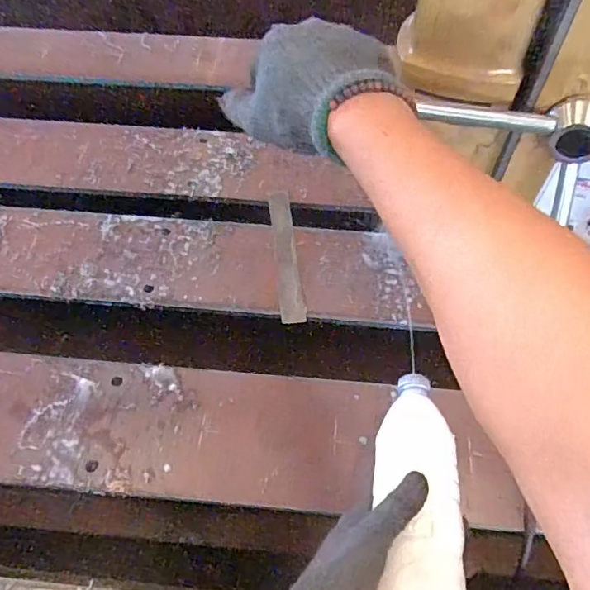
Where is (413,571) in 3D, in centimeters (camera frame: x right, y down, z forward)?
(9.3, 21.6, 40.1)

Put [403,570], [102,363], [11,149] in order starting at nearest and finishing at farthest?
[403,570] → [102,363] → [11,149]

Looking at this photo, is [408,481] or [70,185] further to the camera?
[70,185]

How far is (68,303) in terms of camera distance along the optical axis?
0.67 metres

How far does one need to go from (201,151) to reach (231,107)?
1.543ft

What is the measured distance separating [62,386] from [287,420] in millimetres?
273

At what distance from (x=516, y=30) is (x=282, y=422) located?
1.454 ft

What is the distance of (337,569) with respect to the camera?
399mm

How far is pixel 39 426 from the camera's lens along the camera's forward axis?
0.59 meters

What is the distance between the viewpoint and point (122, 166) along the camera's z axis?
2.668 feet

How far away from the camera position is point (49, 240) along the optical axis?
0.73 meters

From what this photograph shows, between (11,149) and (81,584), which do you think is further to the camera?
(11,149)

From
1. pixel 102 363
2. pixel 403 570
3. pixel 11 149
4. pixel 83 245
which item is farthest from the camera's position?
pixel 11 149

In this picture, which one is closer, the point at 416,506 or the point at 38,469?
the point at 416,506

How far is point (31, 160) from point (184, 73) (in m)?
0.38

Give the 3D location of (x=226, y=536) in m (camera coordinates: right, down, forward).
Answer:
(-0.071, 0.252, 0.535)

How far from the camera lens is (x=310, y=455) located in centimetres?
57.5

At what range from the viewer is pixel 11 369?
2.039ft

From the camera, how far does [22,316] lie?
658 millimetres

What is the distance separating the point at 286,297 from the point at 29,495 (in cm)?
36.8

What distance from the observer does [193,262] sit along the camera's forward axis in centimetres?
70.8

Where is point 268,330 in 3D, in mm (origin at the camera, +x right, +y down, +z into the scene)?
(-33, 46, 659)

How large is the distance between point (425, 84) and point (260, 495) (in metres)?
0.44
